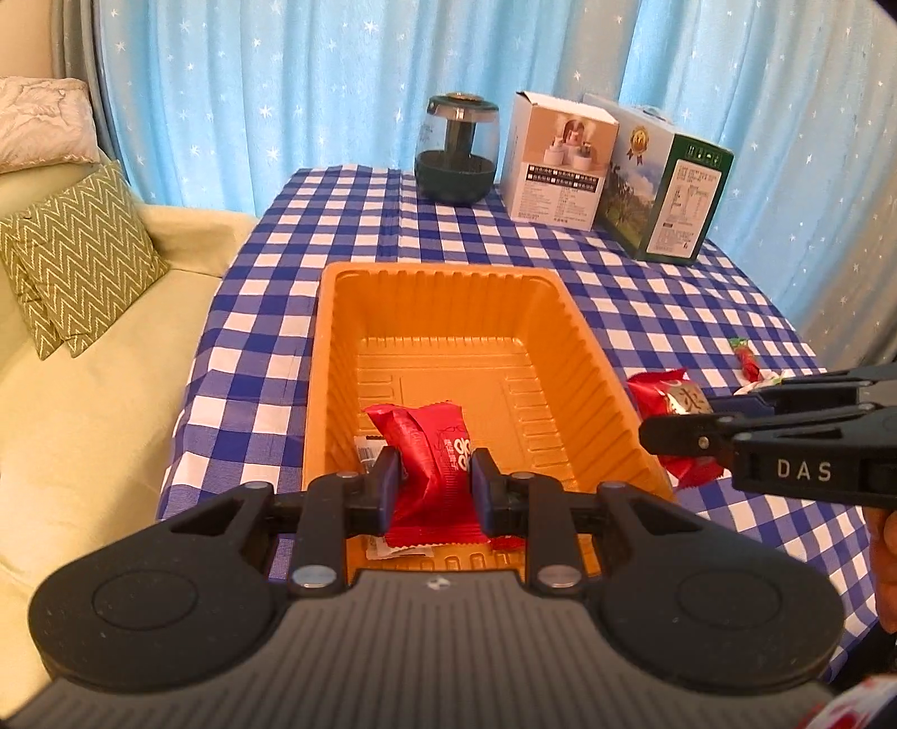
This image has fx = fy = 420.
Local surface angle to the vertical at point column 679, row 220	1°
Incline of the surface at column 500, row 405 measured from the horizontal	2°
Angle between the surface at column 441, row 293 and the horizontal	74°
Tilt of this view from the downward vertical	45°
